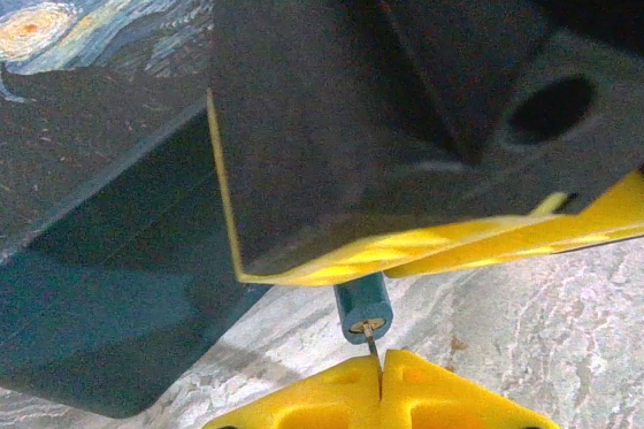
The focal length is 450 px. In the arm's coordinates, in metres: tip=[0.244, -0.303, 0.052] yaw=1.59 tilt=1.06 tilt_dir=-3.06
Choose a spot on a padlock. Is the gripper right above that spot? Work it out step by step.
Padlock: at (365, 306)
Spot straight below the gripper: (380, 379)
Error right in the picture ~ -0.003 m
Error up in the picture ~ 0.015 m
Picture right, in the arm's axes = (cos(yaw), sin(yaw)) = (cos(1.59), sin(1.59)) = (-0.019, 1.000)
Picture up, in the arm's axes = (-sin(yaw), cos(yaw)) = (-1.000, -0.019)
Move = error right * picture right + error up * picture up = -0.003 * (-0.019, 1.000) + 0.015 * (-1.000, -0.019) = (-0.015, -0.003) m
Goal = tip + move = (0.244, -0.303) + (-0.015, -0.003) = (0.229, -0.306) m
Distance to move = sqrt((-0.015)**2 + (-0.003)**2) = 0.015 m
Lined up (within 0.02 m)? 0.015 < 0.02, so yes
